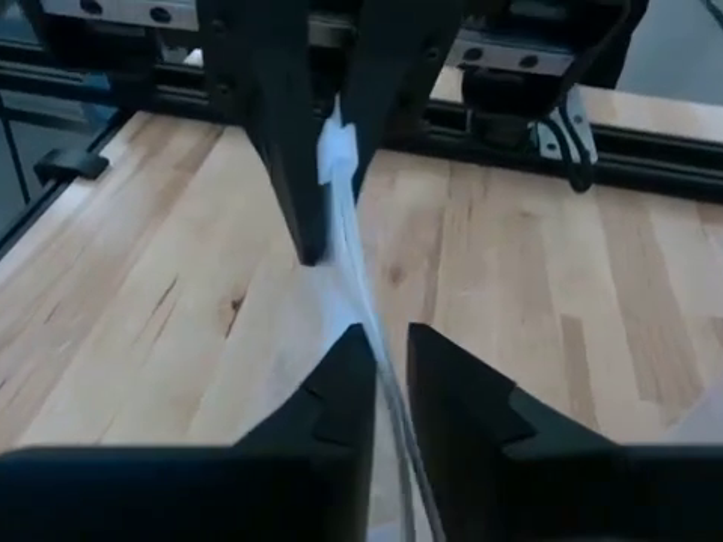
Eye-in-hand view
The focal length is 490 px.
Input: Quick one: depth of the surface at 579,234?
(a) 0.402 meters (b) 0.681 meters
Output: a
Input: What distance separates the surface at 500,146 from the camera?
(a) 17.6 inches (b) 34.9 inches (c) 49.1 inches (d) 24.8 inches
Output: a
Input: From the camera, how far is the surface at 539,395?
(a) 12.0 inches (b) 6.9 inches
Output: a
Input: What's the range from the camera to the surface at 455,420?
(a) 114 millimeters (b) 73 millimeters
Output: b
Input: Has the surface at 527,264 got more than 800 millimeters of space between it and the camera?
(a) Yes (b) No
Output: b
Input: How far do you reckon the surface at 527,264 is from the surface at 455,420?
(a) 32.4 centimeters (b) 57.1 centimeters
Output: a
